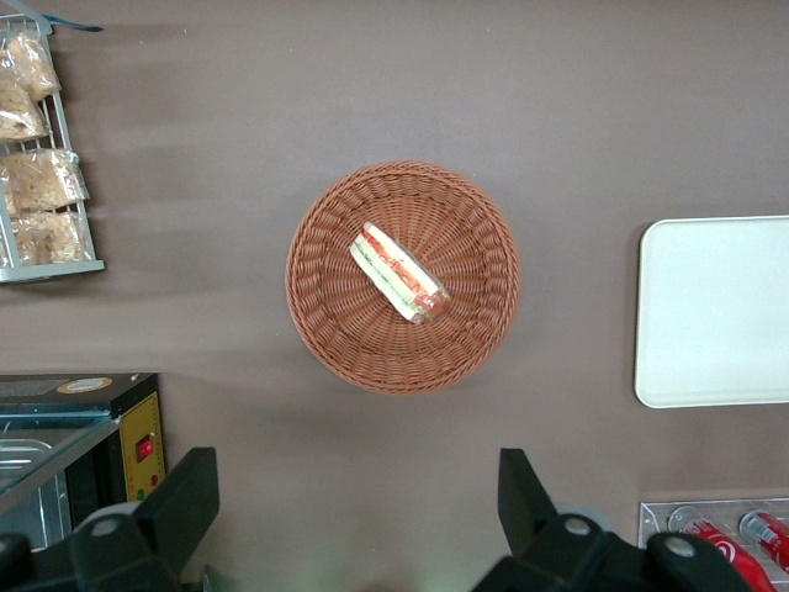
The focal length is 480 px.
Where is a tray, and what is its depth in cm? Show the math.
Position in the image: (713, 283)
Edge pixels: (711, 218), (711, 405)
Apparent size = 405 - 218 = 187 px
Actual size ≈ 25.8 cm
Depth = focal length · actual size / apparent size = 480 · 25.8 / 187 = 66.2 cm
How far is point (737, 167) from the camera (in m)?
0.62
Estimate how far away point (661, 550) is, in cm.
9.2
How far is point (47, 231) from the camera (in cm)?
56.4
